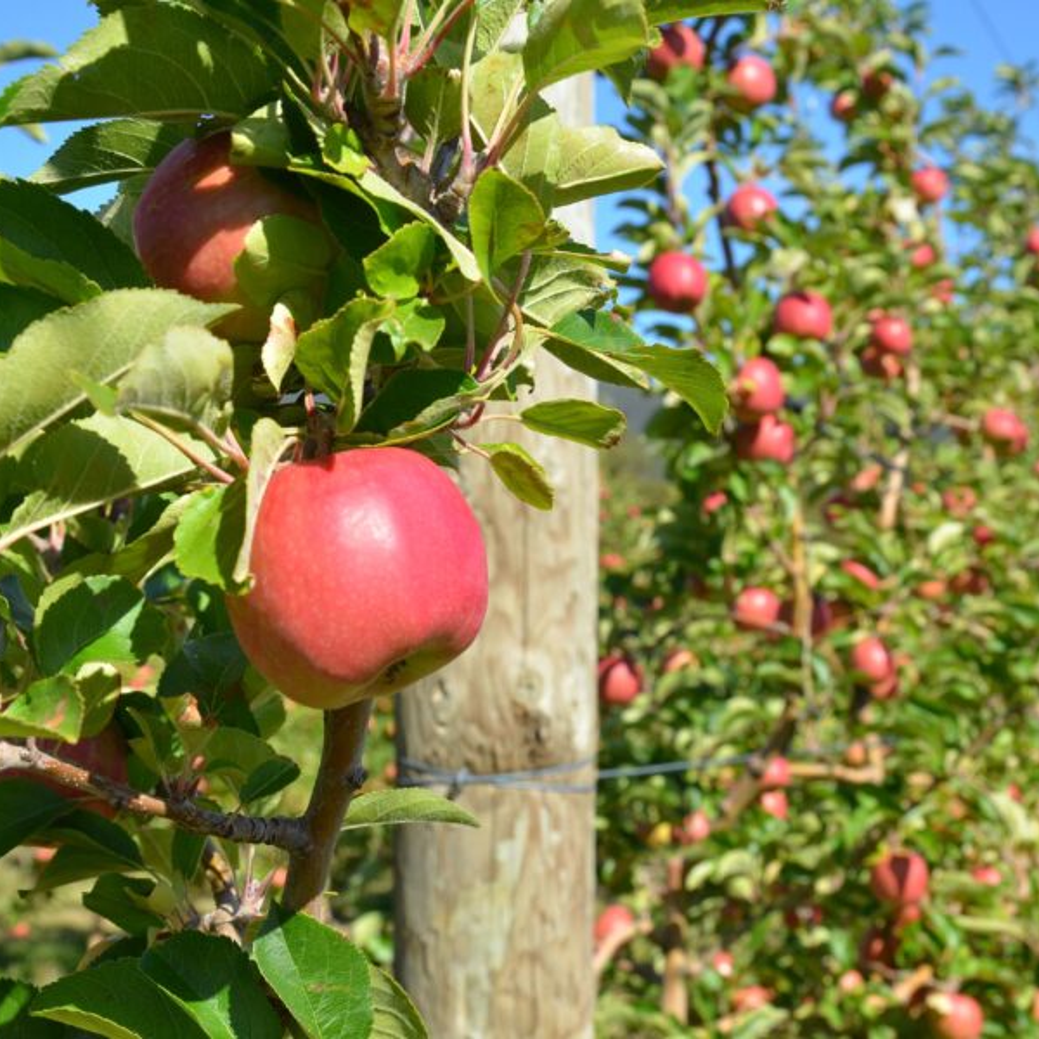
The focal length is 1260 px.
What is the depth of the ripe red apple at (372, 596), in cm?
54.0
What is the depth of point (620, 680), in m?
2.47
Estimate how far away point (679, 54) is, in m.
2.42
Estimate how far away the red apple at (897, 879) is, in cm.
211.5
